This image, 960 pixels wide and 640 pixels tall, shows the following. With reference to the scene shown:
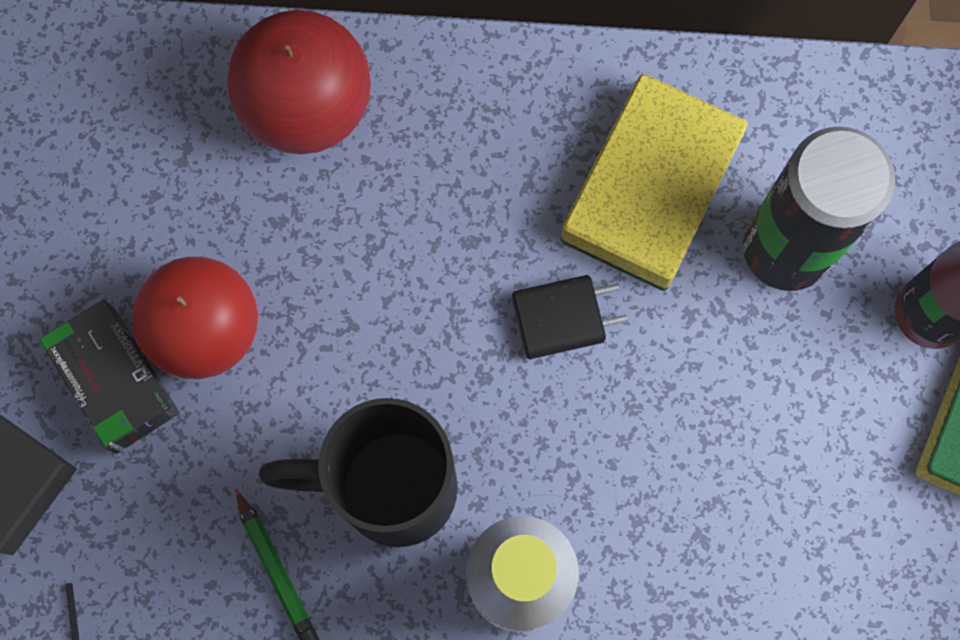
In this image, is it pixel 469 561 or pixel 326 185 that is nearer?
pixel 469 561

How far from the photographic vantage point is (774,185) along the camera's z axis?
725mm

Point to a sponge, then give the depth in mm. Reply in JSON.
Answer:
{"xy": [653, 182], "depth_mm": 790}

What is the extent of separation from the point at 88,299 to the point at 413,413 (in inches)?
9.18

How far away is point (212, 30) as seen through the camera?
0.845m

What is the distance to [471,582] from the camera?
66.8cm

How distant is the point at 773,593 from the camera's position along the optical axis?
76.5cm

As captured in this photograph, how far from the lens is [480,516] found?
0.776 meters

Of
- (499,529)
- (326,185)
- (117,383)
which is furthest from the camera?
(326,185)

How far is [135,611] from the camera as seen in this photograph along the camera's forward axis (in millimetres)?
765

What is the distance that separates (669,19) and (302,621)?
0.827 metres

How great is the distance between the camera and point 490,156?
825mm

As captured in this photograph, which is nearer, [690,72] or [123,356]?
[123,356]

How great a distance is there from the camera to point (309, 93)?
76.0 centimetres

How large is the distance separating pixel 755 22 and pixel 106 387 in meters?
0.839

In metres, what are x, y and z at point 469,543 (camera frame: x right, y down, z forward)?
(-0.006, 0.126, 0.773)

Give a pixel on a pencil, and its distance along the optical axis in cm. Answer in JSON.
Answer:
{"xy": [275, 570], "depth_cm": 76.0}

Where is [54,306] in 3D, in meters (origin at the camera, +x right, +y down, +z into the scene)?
(-0.249, -0.008, 0.805)

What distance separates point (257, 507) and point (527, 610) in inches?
7.76
